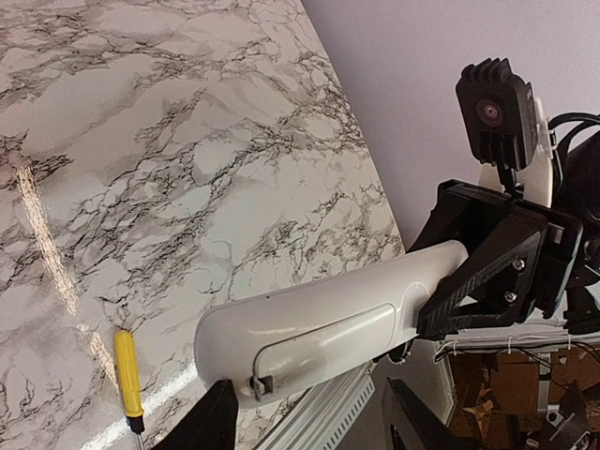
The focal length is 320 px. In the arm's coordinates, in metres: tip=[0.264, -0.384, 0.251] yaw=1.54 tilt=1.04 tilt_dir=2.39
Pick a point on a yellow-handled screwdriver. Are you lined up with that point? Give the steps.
Yellow-handled screwdriver: at (124, 339)
Going straight down, the gripper lands at: (287, 391)
Gap right in the image: about 0.002 m
Gap up in the image: about 0.002 m
Image right, in the arm's axes = (cos(yaw), sin(yaw)) = (cos(1.54), sin(1.54)) = (0.031, 1.000)
Image up, in the arm's axes = (-sin(yaw), cos(yaw)) = (-1.000, 0.031)
Move = gap right * image right + gap up * image up = 0.002 * (0.031, 1.000) + 0.002 * (-1.000, 0.031) = (-0.002, 0.002) m
Target = tip + move = (0.264, -0.384) + (-0.002, 0.002) = (0.262, -0.382) m
Length of the move = sqrt((-0.002)^2 + 0.002^2) = 0.003 m
Lined up (within 0.02 m)? 0.003 < 0.02, so yes
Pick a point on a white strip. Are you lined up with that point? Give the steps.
White strip: at (175, 383)
Going straight down, the gripper lands at: (287, 391)
Gap right in the image: about 0.061 m (measured in the arm's xy plane; from this camera angle, the point appears left of the landing spot)
Gap up in the image: about -0.044 m (measured in the arm's xy plane; from this camera angle, the point appears above the landing spot)
Image right, in the arm's axes = (cos(yaw), sin(yaw)) = (cos(1.54), sin(1.54)) = (0.031, 1.000)
Image up, in the arm's axes = (-sin(yaw), cos(yaw)) = (-1.000, 0.031)
Move = gap right * image right + gap up * image up = 0.061 * (0.031, 1.000) + (-0.044) * (-1.000, 0.031) = (0.046, 0.060) m
Target = tip + move = (0.264, -0.384) + (0.046, 0.060) = (0.310, -0.324) m
Length of the move = sqrt(0.046^2 + 0.060^2) = 0.076 m
Lined up (within 0.02 m)? 0.076 >= 0.02, so no
